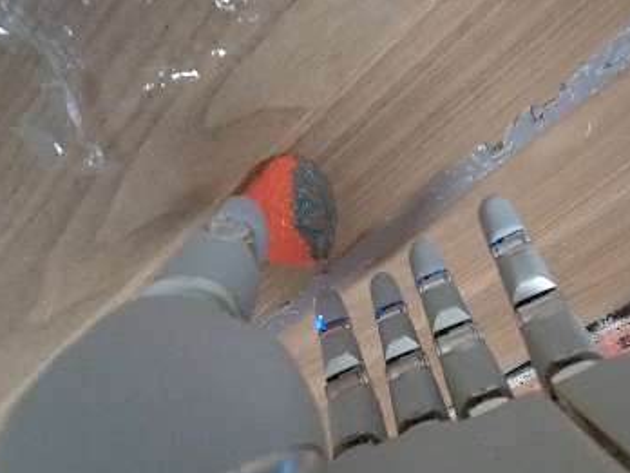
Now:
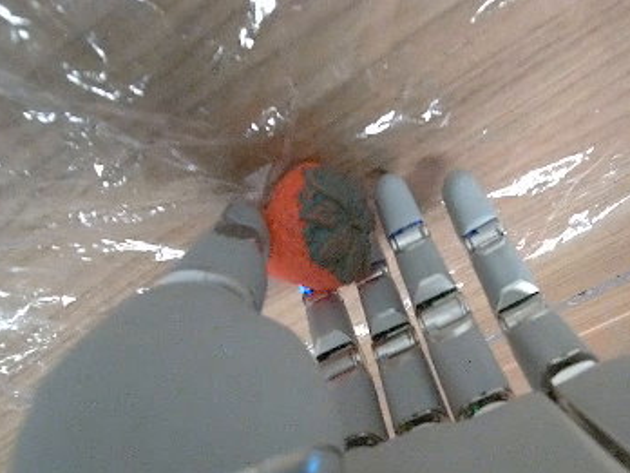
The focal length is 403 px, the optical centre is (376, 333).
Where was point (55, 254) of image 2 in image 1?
out of view
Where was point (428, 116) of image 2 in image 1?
out of view
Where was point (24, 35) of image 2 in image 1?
out of view
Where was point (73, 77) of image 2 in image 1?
out of view
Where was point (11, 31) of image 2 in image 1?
out of view
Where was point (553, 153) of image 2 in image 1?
out of view
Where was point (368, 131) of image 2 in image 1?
out of view
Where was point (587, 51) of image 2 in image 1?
out of view
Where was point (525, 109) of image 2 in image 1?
out of view
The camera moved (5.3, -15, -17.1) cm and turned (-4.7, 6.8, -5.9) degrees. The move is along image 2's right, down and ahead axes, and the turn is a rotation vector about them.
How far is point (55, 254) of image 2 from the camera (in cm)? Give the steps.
In image 1: out of view, so can't triangulate
Depth by eye ≈ 14.4 cm
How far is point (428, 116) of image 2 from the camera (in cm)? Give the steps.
In image 1: out of view, so can't triangulate
Depth by eye ≈ 14.2 cm
